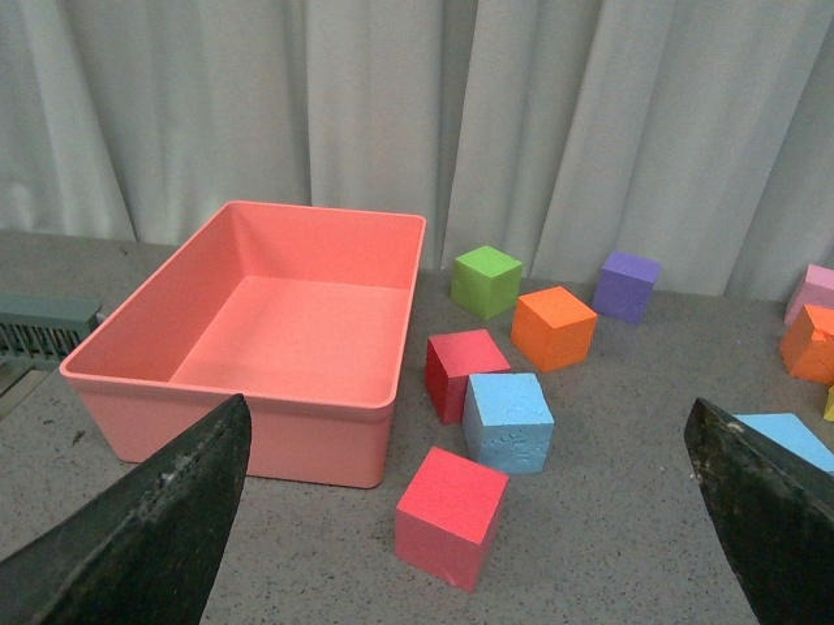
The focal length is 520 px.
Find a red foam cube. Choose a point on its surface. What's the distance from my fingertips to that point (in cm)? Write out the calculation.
Where the fingertips would meet: at (469, 414), depth ≈ 10.2 cm
Red foam cube: at (447, 517), depth ≈ 33.2 cm
Forward = object depth − fingertip depth = 33.2 − 10.2 = 23.0 cm
Right of the fingertips ≈ 1.0 cm
Down from the fingertips ≈ 10.8 cm
Total distance = √(forward² + right² + down²) = √(23.0² + 1.0² + 10.8²) = 25.4 cm
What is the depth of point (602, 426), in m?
0.492
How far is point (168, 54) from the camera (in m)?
0.625
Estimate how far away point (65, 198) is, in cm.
72.9
